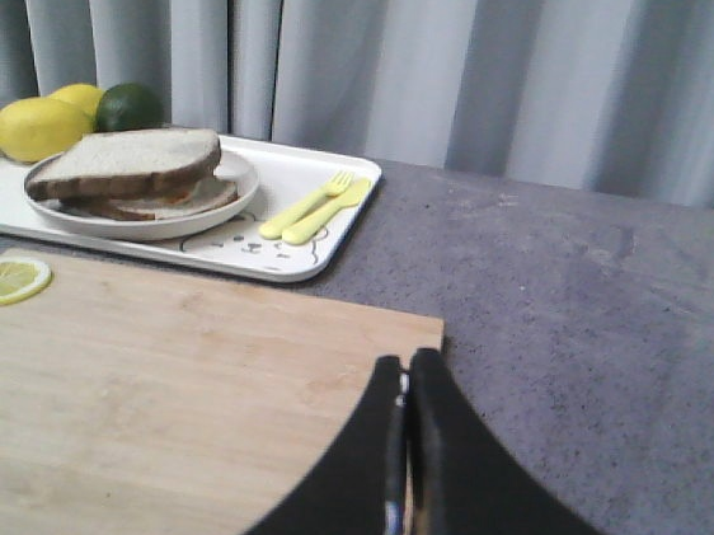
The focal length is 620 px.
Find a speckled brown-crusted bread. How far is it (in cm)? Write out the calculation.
Pixel: (134, 163)
Endpoints: (38, 172), (219, 157)
Apparent size = √((219 - 38)² + (172 - 157)²) = 182 px
Real size ≈ 14.9 cm
Depth = focal length · real size / apparent size = 620 · 14.9 / 182 = 50.8 cm
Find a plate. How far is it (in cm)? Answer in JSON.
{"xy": [235, 169], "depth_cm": 64.6}
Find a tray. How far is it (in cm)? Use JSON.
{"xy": [230, 248], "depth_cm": 52.5}
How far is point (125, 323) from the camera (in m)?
0.40
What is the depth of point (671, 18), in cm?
68.7
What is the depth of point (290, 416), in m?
0.34
